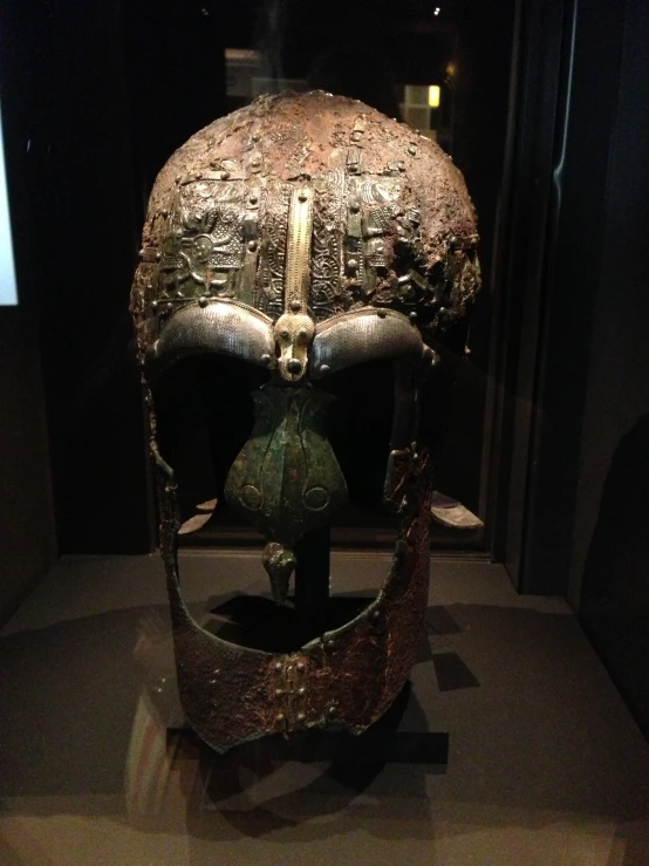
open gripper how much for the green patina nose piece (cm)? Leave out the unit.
6.3
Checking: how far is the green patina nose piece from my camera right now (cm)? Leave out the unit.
63.5
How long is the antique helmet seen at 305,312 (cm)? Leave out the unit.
35.4
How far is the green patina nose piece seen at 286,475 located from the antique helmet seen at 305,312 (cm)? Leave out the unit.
8.9
